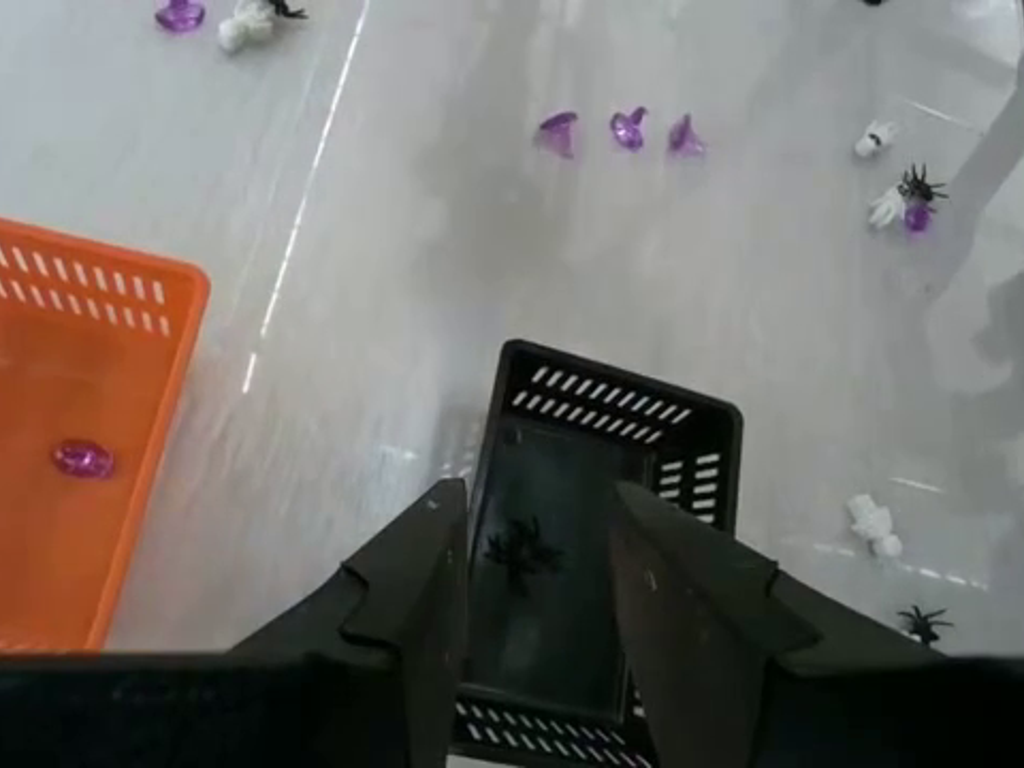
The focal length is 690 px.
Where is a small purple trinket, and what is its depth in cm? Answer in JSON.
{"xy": [84, 459], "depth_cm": 27.5}
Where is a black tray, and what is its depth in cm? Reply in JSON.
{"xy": [592, 427], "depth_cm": 33.3}
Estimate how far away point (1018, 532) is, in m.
0.397
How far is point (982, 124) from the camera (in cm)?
48.8
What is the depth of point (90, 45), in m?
0.329
